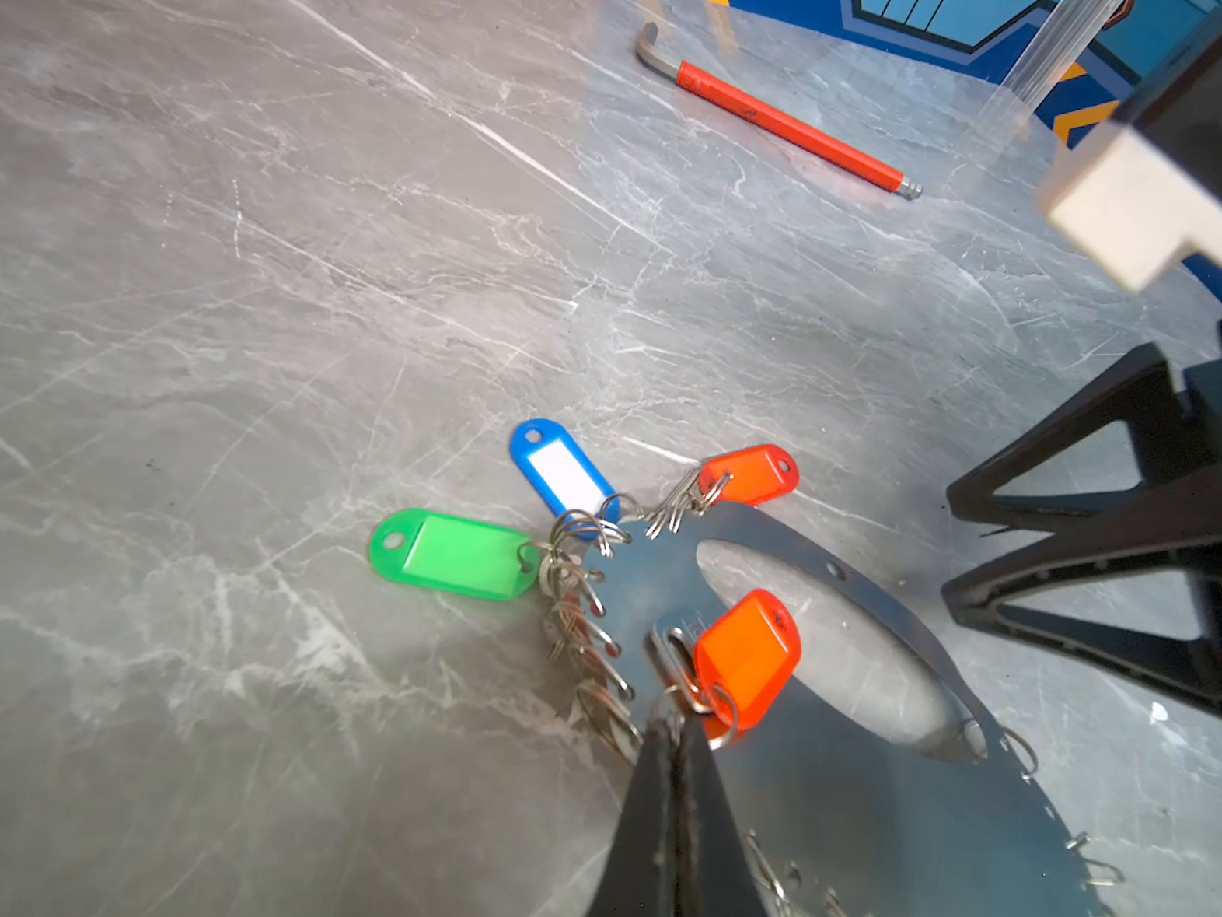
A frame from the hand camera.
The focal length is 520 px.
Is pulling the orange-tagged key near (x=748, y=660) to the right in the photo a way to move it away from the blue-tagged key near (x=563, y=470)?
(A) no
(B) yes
B
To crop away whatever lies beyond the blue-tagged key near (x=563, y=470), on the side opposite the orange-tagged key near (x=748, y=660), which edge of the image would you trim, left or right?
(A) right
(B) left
B
